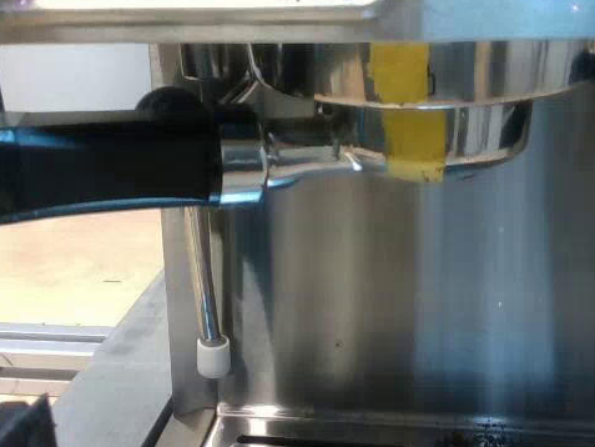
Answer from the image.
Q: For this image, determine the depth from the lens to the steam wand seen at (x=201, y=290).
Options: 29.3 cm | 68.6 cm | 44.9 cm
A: 29.3 cm
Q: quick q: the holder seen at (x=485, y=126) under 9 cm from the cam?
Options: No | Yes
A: No
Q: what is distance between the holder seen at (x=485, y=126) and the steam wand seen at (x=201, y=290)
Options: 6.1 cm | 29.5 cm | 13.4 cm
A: 13.4 cm
